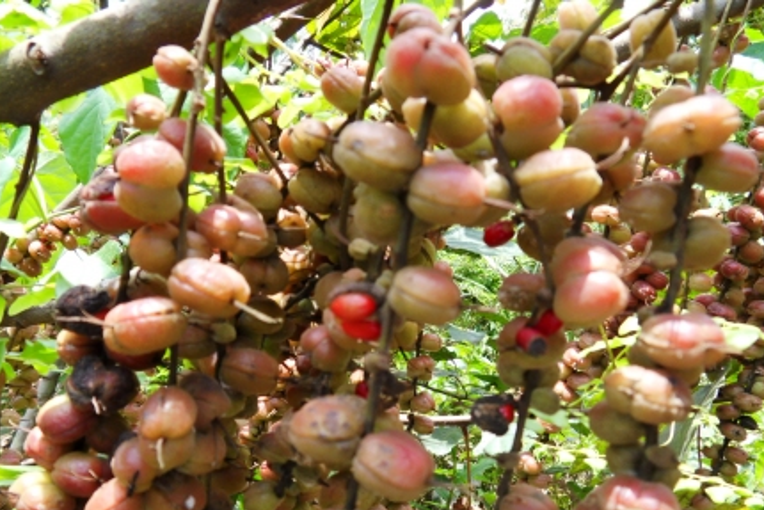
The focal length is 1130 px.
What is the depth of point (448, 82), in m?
0.254
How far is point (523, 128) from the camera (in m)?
0.272
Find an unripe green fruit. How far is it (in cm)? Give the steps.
Location: (377, 155)
Edge pixels: (336, 143), (418, 166)
Apparent size = √((418 − 336)² + (166 − 143)²) = 85 px
True size ≈ 2.0 cm
Distance = focal length × true size / apparent size = 1130 × 2.0 / 85 = 26.6 cm
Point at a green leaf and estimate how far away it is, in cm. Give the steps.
Location: (86, 132)
Edge pixels: (75, 173), (100, 87)
Apparent size = √((100 − 75)² + (173 − 87)²) = 90 px
True size ≈ 3.2 cm
Distance = focal length × true size / apparent size = 1130 × 3.2 / 90 = 40.2 cm
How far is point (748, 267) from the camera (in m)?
0.532
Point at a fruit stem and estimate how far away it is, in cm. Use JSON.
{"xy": [4, 239], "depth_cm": 37.0}
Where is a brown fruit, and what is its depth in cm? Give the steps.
Location: (329, 429)
Edge pixels: (297, 450), (365, 406)
Apparent size = √((365 − 297)² + (450 − 406)²) = 81 px
True size ≈ 1.9 cm
Distance = focal length × true size / apparent size = 1130 × 1.9 / 81 = 26.5 cm
